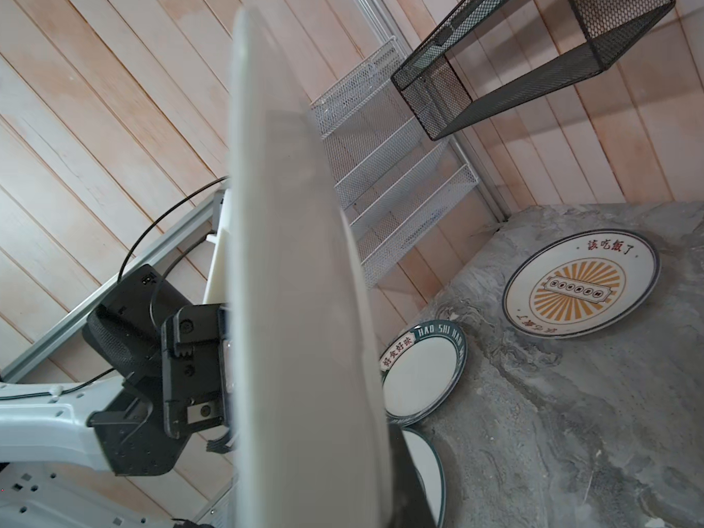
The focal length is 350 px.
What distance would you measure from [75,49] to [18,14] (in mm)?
90

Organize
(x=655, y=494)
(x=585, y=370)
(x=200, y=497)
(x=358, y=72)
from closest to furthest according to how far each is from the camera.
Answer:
1. (x=655, y=494)
2. (x=585, y=370)
3. (x=358, y=72)
4. (x=200, y=497)

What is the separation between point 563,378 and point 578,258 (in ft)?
0.666

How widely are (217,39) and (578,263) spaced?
72.5 cm

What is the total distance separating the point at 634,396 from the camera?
0.338 metres

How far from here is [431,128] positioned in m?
0.610

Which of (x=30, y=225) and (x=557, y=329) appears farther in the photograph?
(x=30, y=225)

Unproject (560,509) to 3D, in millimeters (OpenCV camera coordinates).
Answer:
(187, 205, 314)

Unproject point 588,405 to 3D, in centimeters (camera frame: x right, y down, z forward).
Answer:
(24.7, 13.8, 36.3)

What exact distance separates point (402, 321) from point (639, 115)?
1.783ft

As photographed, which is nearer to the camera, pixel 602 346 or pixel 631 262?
pixel 602 346

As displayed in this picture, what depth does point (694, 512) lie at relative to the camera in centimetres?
25.8

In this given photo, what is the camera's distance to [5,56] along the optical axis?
1.863 ft

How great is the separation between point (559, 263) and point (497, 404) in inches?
9.47

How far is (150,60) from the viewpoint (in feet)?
2.033

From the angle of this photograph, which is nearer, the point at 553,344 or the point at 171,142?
the point at 553,344

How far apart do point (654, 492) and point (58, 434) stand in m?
0.490

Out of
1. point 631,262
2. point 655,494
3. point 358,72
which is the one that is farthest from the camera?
point 358,72

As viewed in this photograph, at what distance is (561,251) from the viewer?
1.791ft

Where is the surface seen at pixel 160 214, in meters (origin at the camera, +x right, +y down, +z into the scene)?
(-0.359, -0.087, 0.651)

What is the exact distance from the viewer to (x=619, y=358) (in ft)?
1.233

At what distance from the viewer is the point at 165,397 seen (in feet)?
0.662

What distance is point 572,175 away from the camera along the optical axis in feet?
1.985
